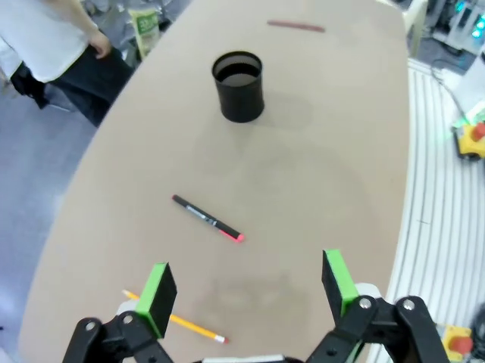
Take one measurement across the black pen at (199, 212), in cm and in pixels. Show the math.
Physical size: about 13.3 cm
Opposite edges: (173, 195), (241, 240)
Size in pixels = sqrt((241 - 173)^2 + (240 - 195)^2) = 82 px
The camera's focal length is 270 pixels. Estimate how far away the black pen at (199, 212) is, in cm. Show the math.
Depth = focal length * physical size / size in pixels = 270 * 13.3 / 82 = 43.8 cm
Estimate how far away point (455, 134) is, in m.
0.588
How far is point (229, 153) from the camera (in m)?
0.470
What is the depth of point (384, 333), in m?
0.087
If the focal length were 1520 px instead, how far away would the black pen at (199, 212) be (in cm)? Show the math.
Depth = focal length * physical size / size in pixels = 1520 * 13.3 / 82 = 246.5 cm
